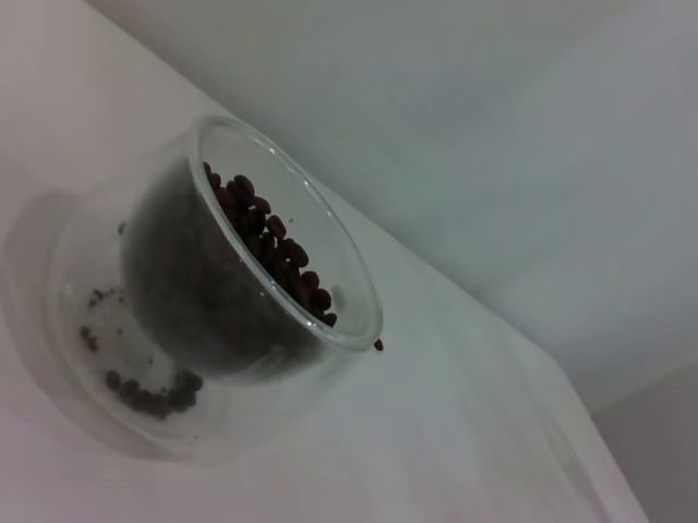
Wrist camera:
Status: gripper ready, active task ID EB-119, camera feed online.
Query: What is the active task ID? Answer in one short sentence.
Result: The active task ID is EB-119.
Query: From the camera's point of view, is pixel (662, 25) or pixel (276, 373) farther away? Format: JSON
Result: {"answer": "pixel (662, 25)"}
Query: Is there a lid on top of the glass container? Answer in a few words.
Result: No, it is open.
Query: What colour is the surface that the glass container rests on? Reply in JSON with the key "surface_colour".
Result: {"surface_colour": "white"}
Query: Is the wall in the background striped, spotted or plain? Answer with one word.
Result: Plain
